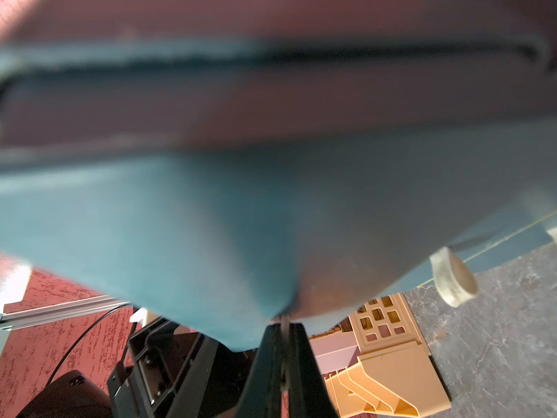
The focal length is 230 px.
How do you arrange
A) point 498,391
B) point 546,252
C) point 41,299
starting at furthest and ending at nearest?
point 41,299 → point 498,391 → point 546,252

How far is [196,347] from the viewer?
151mm

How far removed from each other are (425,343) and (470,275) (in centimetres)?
27.8

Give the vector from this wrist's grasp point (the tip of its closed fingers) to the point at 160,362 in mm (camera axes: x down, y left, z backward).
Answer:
(44, 79, -59)

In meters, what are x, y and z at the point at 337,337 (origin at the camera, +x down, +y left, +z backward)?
(0.167, -0.083, -0.329)

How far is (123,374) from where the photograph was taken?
0.16m

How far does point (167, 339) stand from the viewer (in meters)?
0.17

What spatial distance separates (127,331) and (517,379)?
822 millimetres

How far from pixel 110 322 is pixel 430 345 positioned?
0.80m

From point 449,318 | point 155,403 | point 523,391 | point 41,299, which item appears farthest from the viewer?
point 41,299

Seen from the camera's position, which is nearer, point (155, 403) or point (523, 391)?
point (155, 403)

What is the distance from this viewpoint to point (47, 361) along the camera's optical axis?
0.65 m

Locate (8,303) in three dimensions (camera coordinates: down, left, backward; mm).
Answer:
(234, 717, -637)

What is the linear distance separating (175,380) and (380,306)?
295 mm

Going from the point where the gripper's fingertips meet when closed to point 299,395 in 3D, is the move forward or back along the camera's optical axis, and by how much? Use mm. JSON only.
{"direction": "back", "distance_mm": 34}

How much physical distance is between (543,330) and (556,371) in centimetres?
2.7

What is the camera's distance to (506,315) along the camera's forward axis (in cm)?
20.0

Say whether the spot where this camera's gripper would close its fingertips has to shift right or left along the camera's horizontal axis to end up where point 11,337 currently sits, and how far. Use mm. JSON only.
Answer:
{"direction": "left", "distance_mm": 754}

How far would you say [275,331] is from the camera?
8.8 centimetres

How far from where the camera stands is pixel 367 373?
0.29m

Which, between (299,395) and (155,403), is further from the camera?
(155,403)

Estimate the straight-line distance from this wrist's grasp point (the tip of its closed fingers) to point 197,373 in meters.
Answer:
0.08

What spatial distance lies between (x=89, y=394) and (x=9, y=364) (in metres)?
0.76

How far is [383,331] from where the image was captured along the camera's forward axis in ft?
1.07

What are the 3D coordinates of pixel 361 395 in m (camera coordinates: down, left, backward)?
(0.306, -0.146, -0.415)

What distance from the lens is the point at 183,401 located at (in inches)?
5.27
